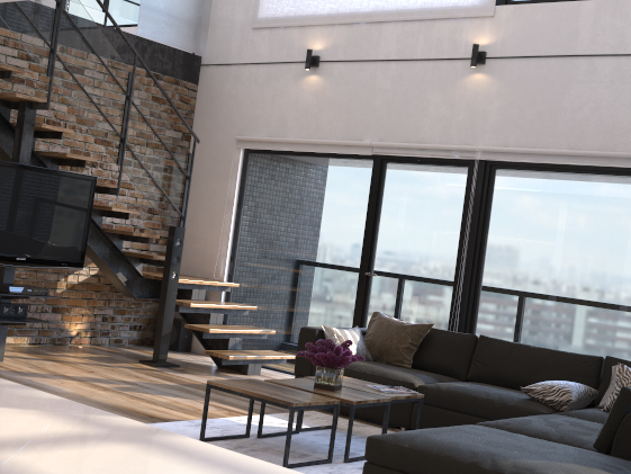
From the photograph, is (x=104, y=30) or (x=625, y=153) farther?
(x=104, y=30)

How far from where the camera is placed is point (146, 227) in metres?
9.73

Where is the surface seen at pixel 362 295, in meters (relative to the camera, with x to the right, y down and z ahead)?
(0.41, 0.51, 8.69)

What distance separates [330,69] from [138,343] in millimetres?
3266

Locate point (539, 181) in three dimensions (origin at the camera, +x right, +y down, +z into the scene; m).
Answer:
(1.74, -0.43, 7.80)

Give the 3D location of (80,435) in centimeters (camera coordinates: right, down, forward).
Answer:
(-51, 43, 216)

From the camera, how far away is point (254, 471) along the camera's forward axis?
2046 millimetres

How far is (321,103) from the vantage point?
910 centimetres

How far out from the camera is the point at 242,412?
6788 millimetres

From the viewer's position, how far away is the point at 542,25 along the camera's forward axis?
7.81 meters

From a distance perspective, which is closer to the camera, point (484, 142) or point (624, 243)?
point (624, 243)

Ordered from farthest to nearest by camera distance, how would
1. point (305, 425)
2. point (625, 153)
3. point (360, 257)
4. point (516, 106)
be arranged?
1. point (360, 257)
2. point (516, 106)
3. point (625, 153)
4. point (305, 425)

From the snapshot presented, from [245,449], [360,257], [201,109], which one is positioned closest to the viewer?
[245,449]

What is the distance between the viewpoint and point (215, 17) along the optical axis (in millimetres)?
10021

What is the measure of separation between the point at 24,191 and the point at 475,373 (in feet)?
11.8

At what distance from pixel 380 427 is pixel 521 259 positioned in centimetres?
186

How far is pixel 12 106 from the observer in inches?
305

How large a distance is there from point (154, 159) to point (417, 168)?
7.34 feet

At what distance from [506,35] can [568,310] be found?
2235 mm

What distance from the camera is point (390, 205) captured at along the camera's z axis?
864 cm

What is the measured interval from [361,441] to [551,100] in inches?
124

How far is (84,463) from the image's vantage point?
192 cm
